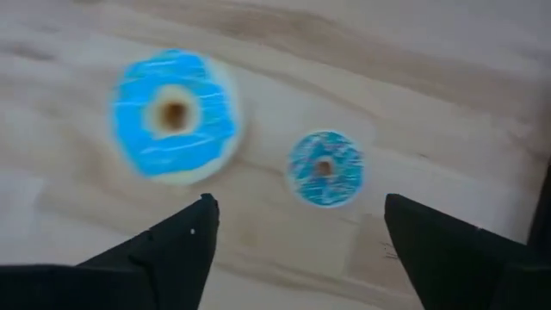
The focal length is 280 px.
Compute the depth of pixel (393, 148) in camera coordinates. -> About 7.3 inches.
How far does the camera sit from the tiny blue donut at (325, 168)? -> That's 6.7 inches.
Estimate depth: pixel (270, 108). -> The depth is 7.4 inches.
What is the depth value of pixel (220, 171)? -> Roughly 7.4 inches.
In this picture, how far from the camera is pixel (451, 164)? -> Estimated at 7.2 inches.
